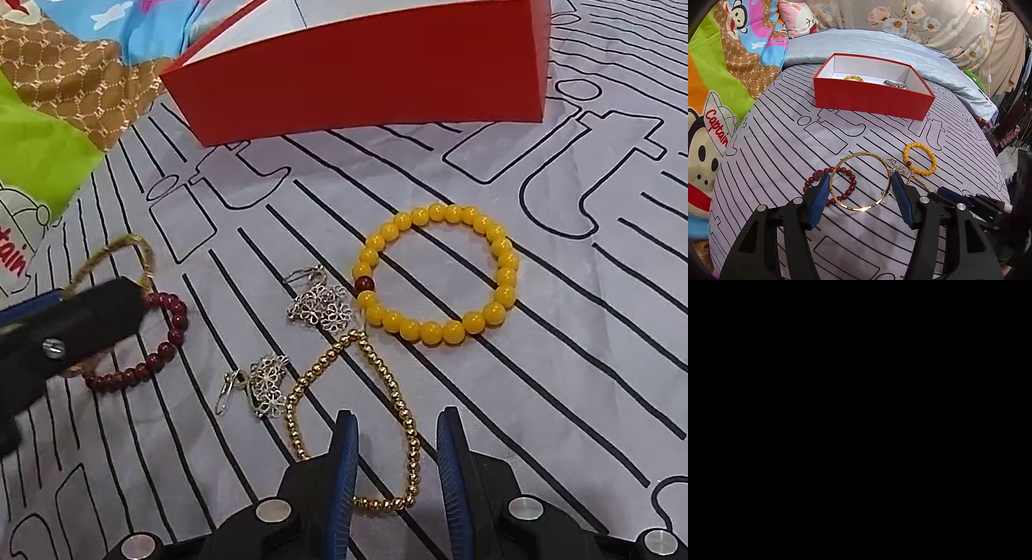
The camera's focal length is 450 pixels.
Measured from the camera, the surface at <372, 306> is 160 mm away.
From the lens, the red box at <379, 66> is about 203 mm away.
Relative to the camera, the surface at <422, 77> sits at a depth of 200 mm.
